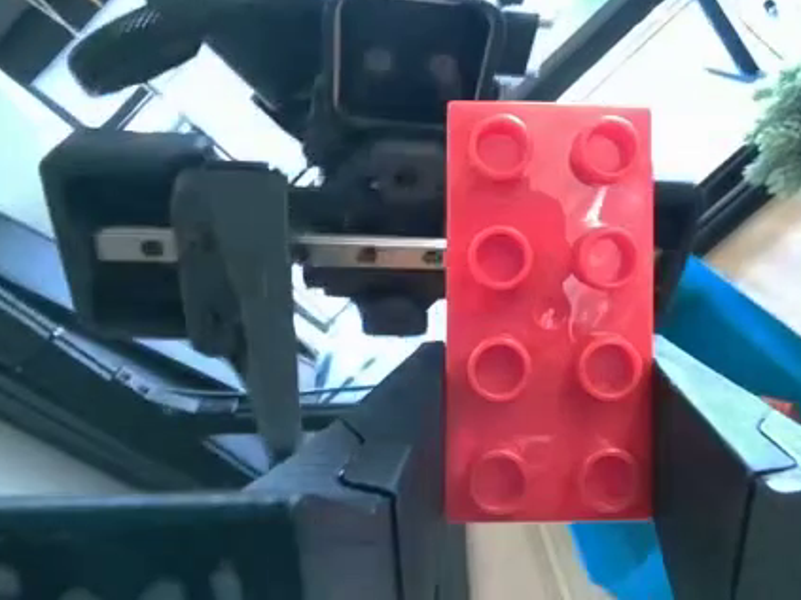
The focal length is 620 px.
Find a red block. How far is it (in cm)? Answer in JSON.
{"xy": [551, 298], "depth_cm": 9.4}
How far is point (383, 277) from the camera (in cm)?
20.1
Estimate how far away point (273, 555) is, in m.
0.037
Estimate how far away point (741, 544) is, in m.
0.064
